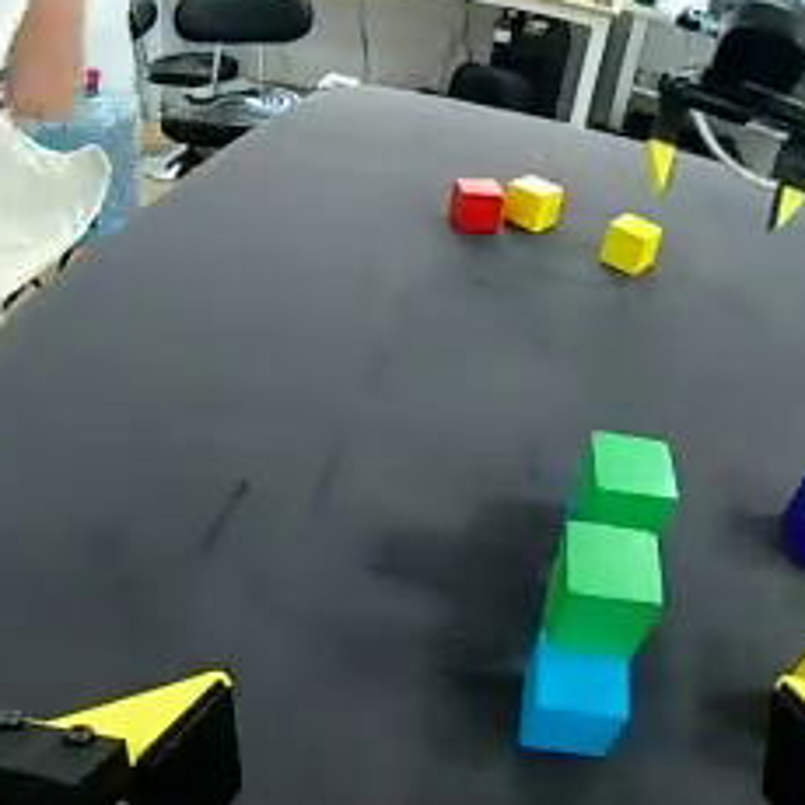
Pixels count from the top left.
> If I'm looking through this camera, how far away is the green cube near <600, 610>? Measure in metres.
0.218 m
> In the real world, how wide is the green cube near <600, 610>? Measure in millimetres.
35 mm
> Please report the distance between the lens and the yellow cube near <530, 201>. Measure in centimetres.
52.6 cm
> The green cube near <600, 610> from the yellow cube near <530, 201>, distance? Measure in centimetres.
37.7 cm
